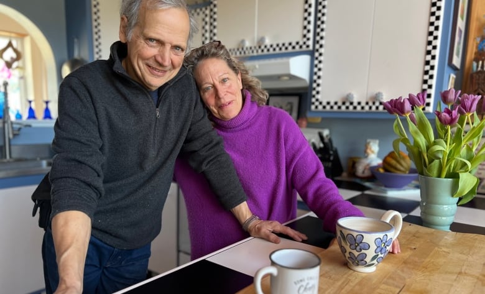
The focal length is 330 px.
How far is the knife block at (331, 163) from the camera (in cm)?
194.2
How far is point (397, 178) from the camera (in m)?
1.503
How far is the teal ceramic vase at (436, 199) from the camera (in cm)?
90.1
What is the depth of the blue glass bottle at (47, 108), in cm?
290.6
